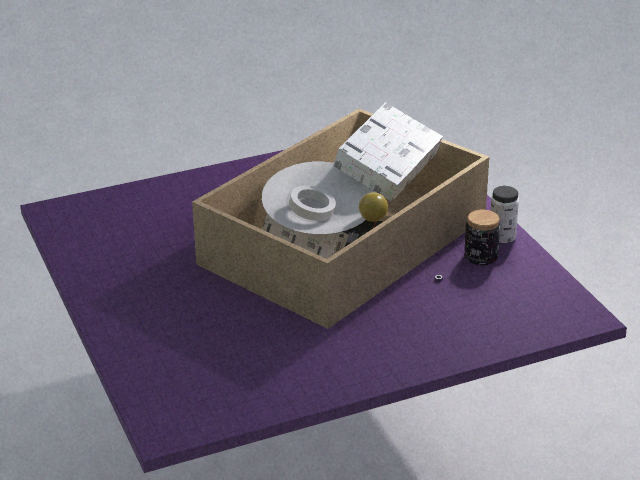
- camera range to the ball near [373, 207]: 313 cm.
- point [407, 439] distance from lens: 378 cm.
- point [457, 136] distance from lens: 525 cm.
- sensor-to-jar near [506, 212] distance: 325 cm.
- estimated 3D distance, the ball near [373, 207] to point [175, 290]: 49 cm.
